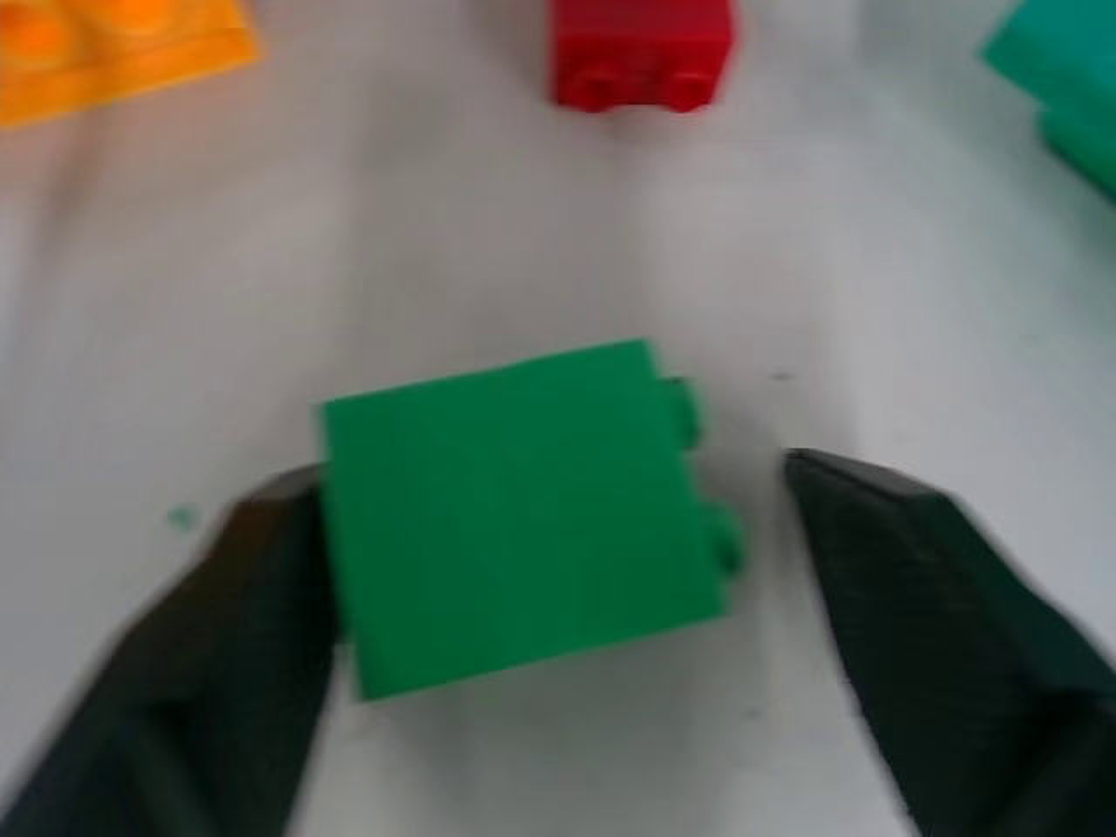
depth reading for the green block: 81 millimetres.
breadth of the green block: 44 millimetres.
